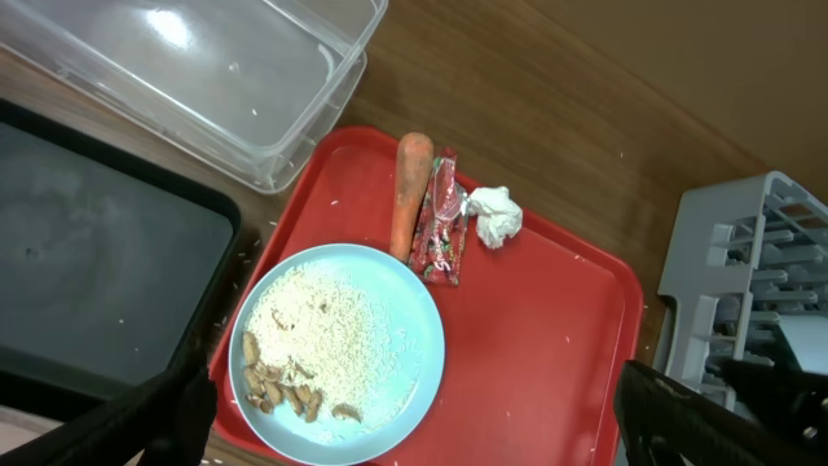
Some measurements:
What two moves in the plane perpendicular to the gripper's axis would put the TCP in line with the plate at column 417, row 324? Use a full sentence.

To center the plate at column 417, row 324 on the tool axis, the gripper moves 0.1 cm right and 17.8 cm down.

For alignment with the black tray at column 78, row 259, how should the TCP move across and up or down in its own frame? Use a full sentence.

In the gripper's own frame, pointing the fingers straight at the black tray at column 78, row 259 calls for a shift of 26.0 cm left and 8.7 cm down.

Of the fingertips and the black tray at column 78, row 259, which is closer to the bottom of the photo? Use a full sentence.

The fingertips are nearer the bottom of the photo than the black tray at column 78, row 259.

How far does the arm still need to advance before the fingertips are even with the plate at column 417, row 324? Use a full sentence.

In the gripper's forward direction, the gap from the tips to the plate at column 417, row 324 measures 24.7 cm.

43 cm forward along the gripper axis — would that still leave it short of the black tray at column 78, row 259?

Nope

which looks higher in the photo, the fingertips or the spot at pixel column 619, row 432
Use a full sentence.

The fingertips are higher in the photo.

